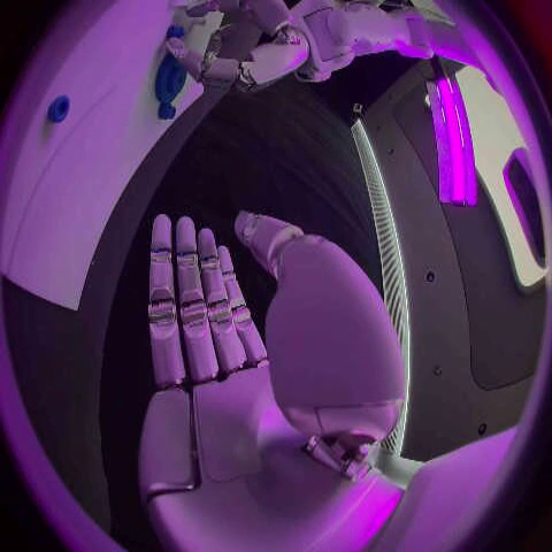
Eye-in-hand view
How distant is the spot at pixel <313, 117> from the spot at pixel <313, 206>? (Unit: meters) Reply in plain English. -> The real-world distance between the spot at pixel <313, 206> and the spot at pixel <313, 117> is approximately 1.072 meters.
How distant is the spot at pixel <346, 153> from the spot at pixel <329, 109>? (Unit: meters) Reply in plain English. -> The real-world distance between the spot at pixel <329, 109> and the spot at pixel <346, 153> is approximately 0.750 meters.
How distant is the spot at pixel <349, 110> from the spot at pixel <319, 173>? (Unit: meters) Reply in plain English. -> The real-world distance between the spot at pixel <319, 173> and the spot at pixel <349, 110> is approximately 1.870 meters.
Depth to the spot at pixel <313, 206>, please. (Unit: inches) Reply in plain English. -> The z-distance from the camera to the spot at pixel <313, 206> is 40.6 inches.
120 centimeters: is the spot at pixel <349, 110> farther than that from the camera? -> Yes.
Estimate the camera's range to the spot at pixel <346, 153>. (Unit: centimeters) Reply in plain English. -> Measured from the camera, the spot at pixel <346, 153> is 156.8 centimeters away.
